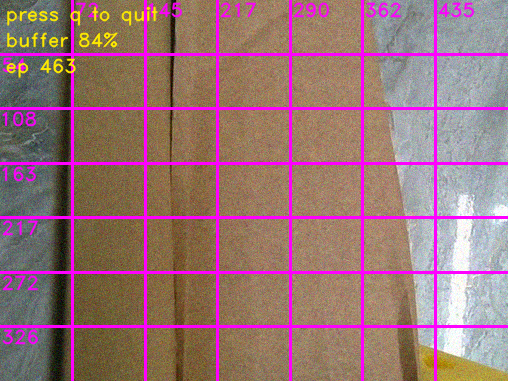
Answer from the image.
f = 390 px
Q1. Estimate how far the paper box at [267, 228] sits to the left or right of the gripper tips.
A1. Around 6 millimetres left.

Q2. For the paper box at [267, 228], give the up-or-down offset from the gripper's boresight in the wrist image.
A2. Around 37 millimetres up, I think.

